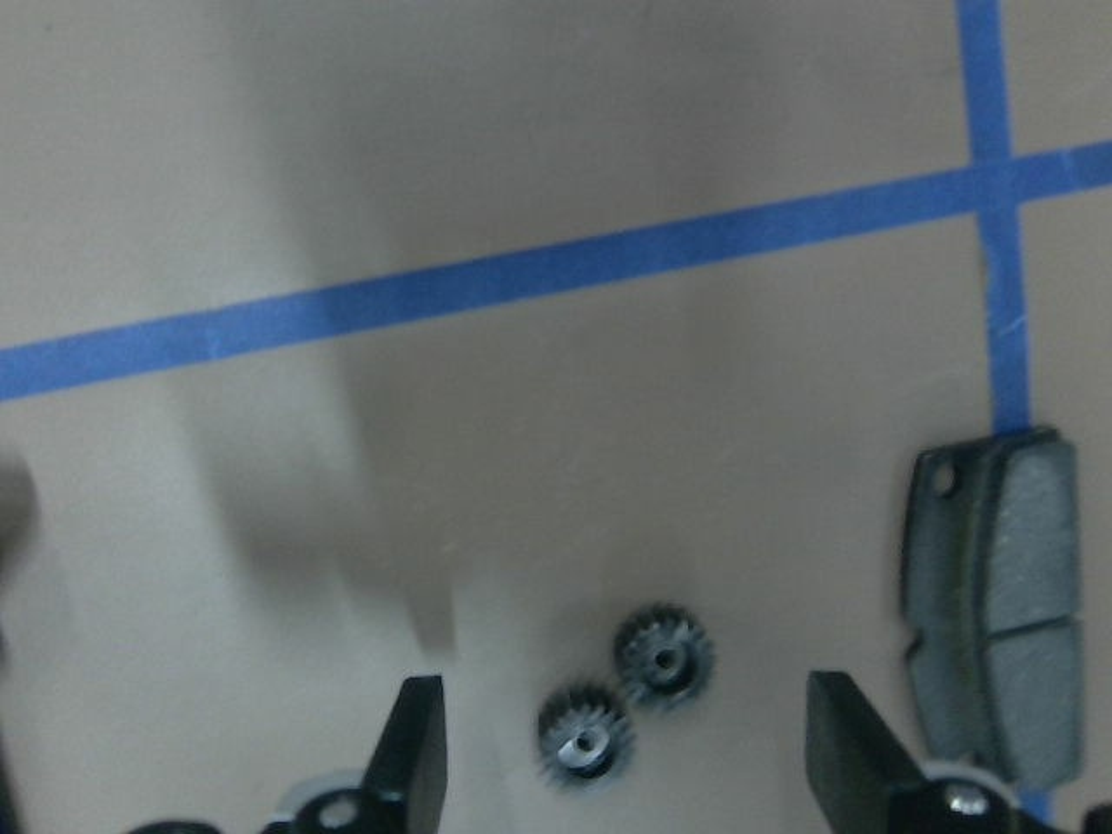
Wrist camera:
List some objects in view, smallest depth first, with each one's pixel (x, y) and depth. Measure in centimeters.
1. small black metal gear: [584, 730]; 18.6 cm
2. dark gray brake pad: [991, 575]; 18.7 cm
3. small black metal gear: [662, 657]; 18.8 cm

